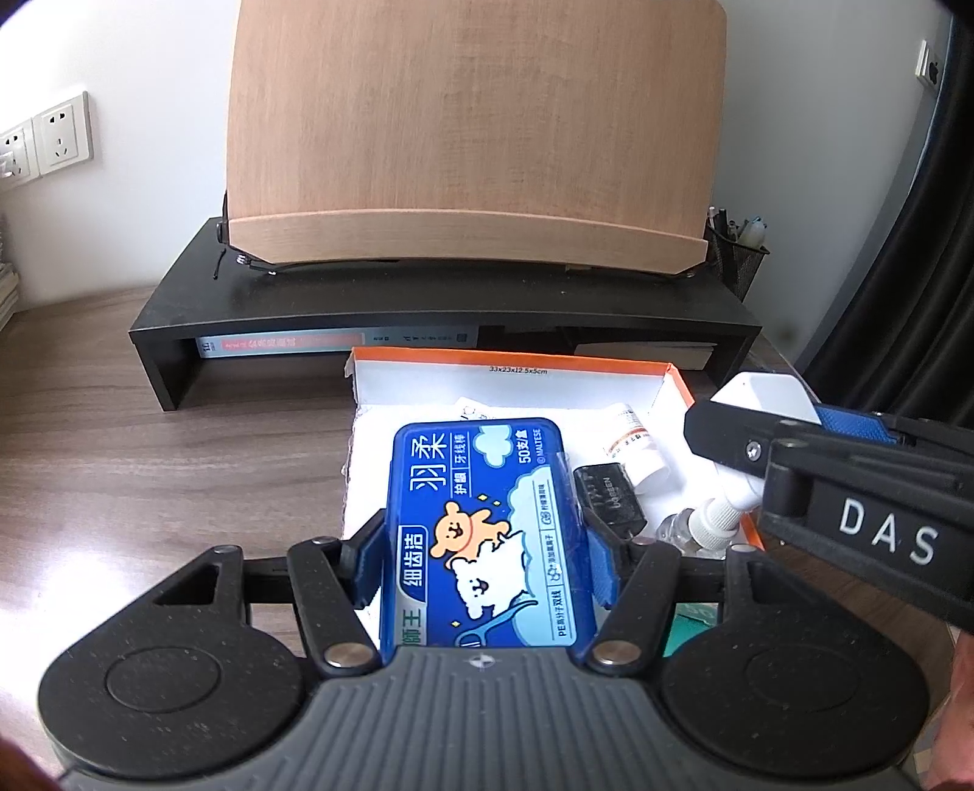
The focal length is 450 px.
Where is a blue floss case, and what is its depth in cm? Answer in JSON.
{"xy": [485, 564], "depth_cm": 11.6}
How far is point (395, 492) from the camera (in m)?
0.131
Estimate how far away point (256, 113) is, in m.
0.231
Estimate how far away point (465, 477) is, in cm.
13.4
